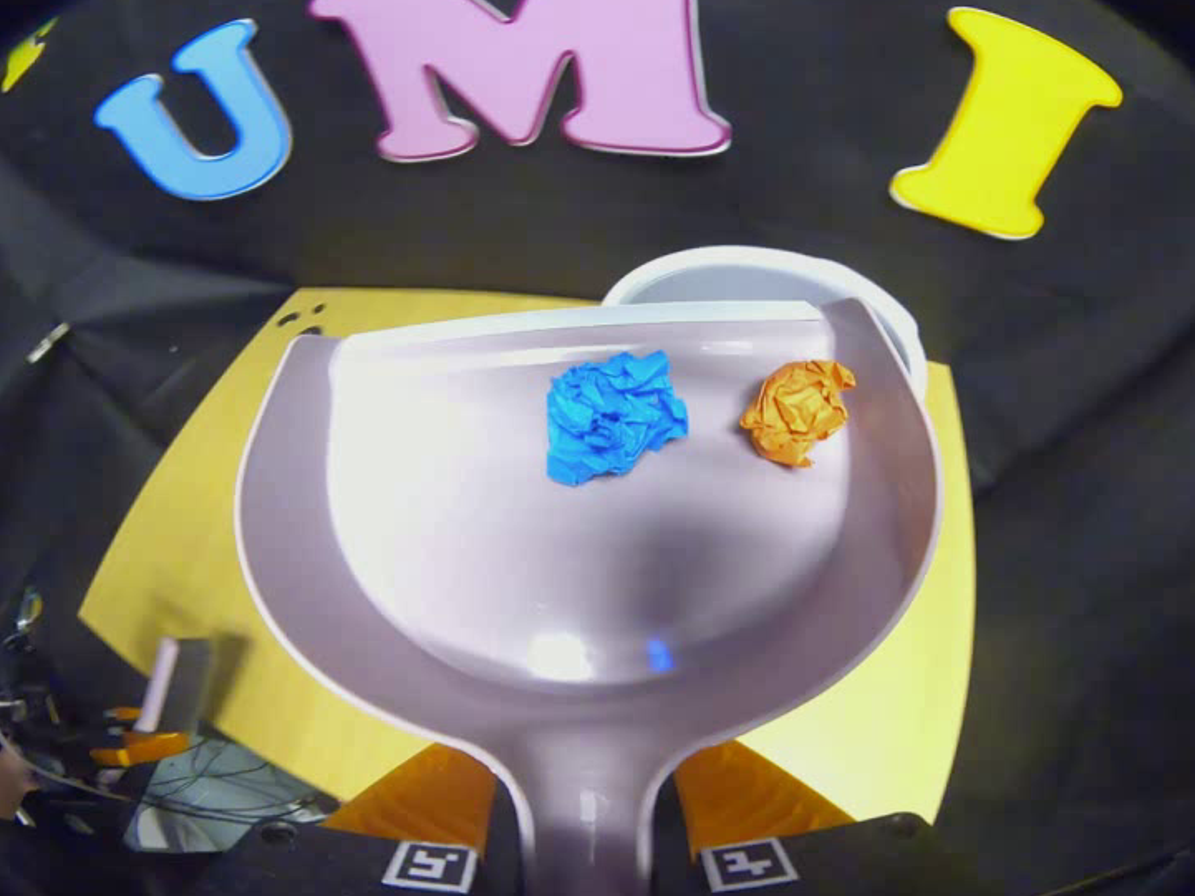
the blue wad real width:
0.04 m
measured distance the dustpan located at (x=580, y=535) to the blue wad located at (x=614, y=416):
0.04 m
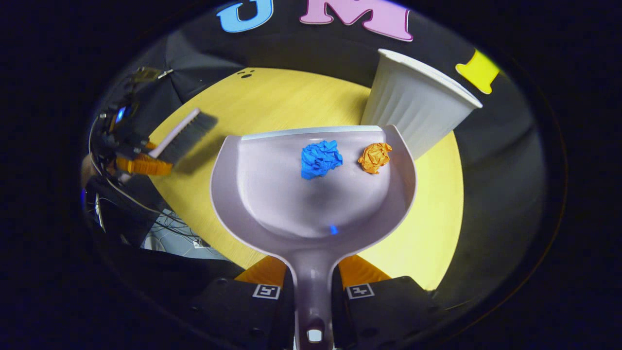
measured distance the crumpled blue paper ball located at (x=320, y=159) to the round desktop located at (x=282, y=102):
0.26 m
